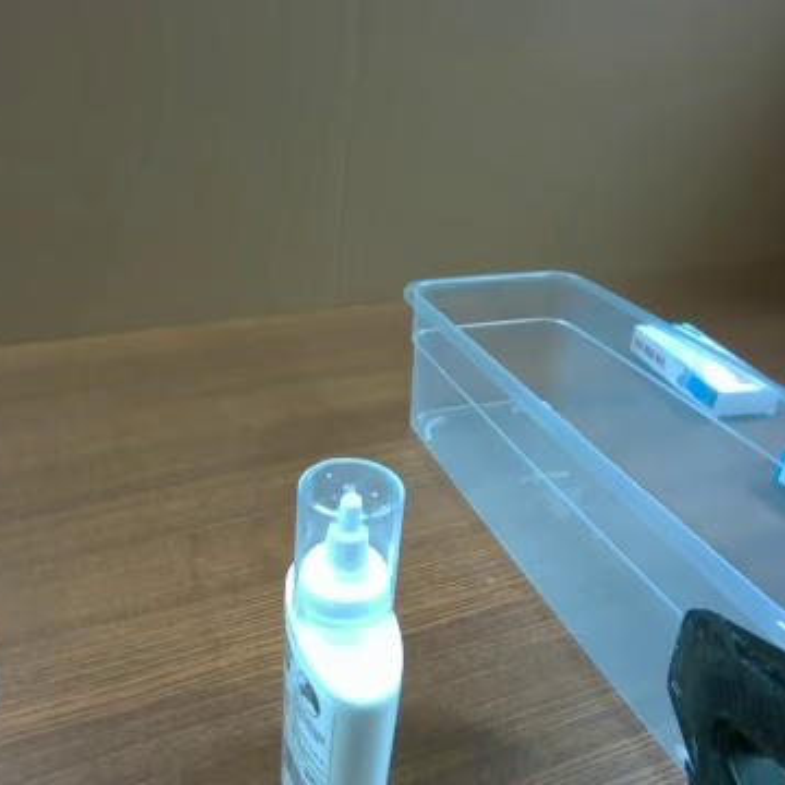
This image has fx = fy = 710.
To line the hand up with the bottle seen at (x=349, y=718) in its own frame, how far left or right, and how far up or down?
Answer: 0.4 cm to the right, 8.6 cm down
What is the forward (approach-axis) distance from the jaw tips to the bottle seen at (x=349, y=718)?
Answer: Around 5.8 cm
